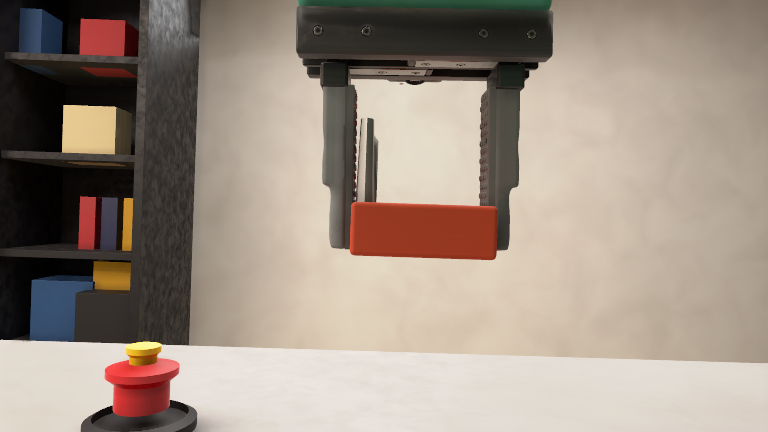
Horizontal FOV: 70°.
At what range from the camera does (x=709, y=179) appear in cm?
352.2

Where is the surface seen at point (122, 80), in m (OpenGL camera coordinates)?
(-1.417, 0.734, -2.982)

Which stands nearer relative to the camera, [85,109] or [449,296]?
[85,109]

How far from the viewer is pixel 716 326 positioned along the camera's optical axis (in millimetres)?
3523

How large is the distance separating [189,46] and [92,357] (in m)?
2.790

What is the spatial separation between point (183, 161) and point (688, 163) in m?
3.106

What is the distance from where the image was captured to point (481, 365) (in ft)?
2.366

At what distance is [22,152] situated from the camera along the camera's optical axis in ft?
8.600

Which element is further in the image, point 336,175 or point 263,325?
point 263,325

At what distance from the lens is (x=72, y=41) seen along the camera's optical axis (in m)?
3.140

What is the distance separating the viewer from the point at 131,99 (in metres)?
3.145

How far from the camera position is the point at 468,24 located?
23.6 centimetres

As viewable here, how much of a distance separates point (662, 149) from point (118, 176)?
332.5 cm

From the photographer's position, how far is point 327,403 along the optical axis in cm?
55.6

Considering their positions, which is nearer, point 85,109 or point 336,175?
point 336,175

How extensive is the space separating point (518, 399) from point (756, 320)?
3.727 meters

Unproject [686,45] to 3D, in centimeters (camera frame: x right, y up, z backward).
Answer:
(193.5, 109.0, -351.8)

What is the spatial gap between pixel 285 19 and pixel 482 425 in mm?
3373

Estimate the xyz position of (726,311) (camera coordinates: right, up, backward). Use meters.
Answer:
(2.194, -0.612, -3.524)

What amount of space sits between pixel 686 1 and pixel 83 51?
140.05 inches

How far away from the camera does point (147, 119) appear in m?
2.596

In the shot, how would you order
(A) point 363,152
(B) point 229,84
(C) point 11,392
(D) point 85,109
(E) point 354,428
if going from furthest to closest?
(B) point 229,84, (D) point 85,109, (C) point 11,392, (E) point 354,428, (A) point 363,152

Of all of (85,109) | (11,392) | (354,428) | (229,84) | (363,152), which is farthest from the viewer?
(229,84)
